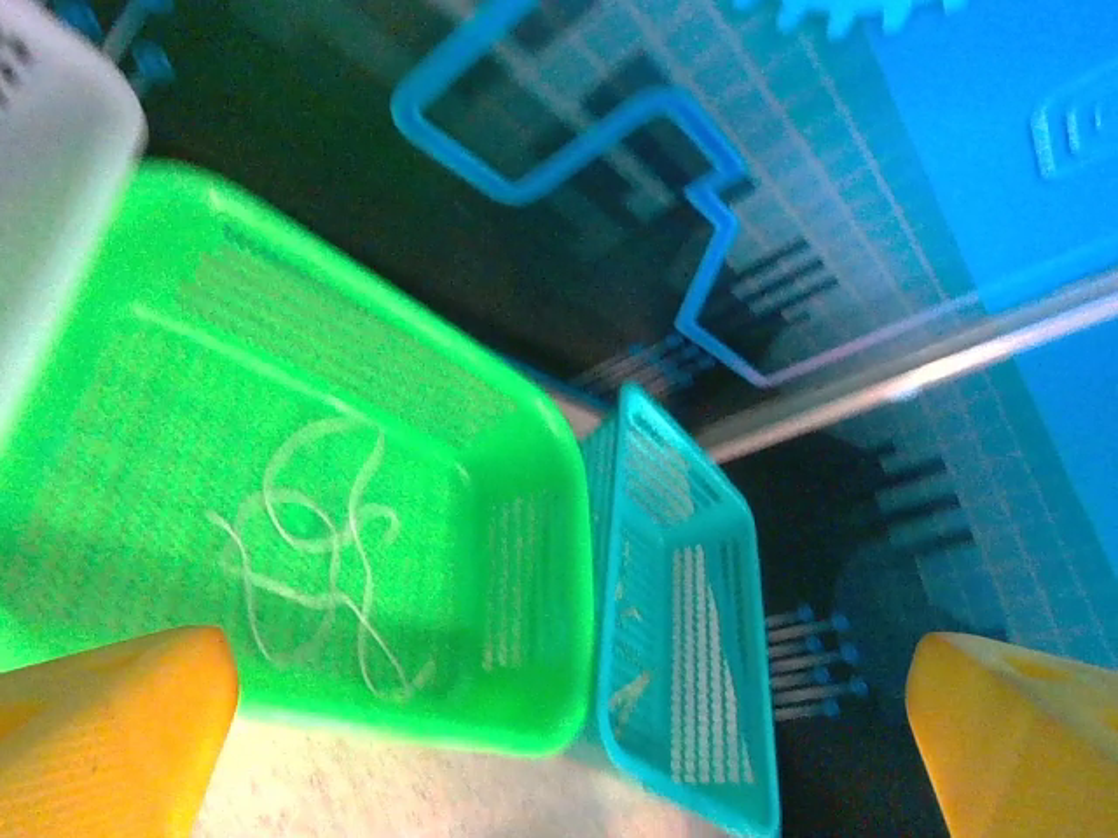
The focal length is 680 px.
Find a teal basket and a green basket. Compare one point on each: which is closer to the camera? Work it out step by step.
Teal basket: pixel (682, 576), depth ≈ 76.5 cm
Green basket: pixel (524, 524), depth ≈ 53.9 cm
Depths: 53.9 < 76.5
Closer: green basket
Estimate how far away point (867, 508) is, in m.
0.84
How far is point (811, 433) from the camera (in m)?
0.91
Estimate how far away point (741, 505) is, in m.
0.77
